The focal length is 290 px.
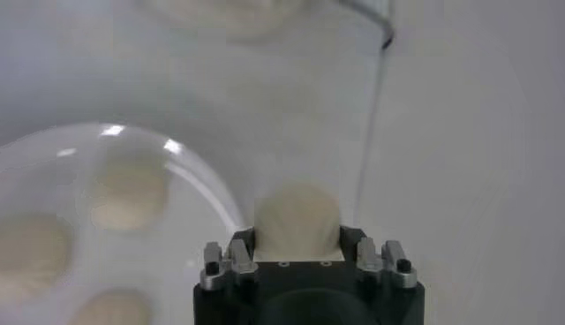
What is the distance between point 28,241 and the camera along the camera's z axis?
0.30 m

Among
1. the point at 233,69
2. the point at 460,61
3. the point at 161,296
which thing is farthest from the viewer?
the point at 460,61

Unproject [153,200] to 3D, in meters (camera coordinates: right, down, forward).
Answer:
(-0.159, 0.039, 0.350)

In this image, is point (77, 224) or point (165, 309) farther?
point (165, 309)

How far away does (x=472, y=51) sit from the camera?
0.60 meters

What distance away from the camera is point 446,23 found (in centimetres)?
57.0

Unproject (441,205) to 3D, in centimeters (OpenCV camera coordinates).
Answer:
(31.0, 7.4, 57.1)

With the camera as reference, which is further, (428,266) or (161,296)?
(428,266)

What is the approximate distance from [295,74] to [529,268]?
75.8 cm

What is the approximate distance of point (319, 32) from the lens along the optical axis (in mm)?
452

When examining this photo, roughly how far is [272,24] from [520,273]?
797 mm

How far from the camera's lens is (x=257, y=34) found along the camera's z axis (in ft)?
1.34

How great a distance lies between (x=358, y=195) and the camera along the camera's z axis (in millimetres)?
487

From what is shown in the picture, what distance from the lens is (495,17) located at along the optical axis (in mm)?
634

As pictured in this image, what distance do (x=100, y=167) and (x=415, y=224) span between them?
20.14 inches

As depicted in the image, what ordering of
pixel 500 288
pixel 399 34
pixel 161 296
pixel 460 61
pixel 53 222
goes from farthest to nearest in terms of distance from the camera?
pixel 500 288 → pixel 460 61 → pixel 399 34 → pixel 161 296 → pixel 53 222

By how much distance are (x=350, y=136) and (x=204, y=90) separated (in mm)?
240

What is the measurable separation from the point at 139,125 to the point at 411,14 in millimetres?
503

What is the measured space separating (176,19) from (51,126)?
19.0 centimetres

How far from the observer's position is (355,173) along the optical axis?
0.49 m

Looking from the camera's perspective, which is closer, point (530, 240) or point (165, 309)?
point (165, 309)

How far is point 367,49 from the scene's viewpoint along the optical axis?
1.617 ft

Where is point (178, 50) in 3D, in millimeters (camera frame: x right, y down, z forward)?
(-134, -148, 366)
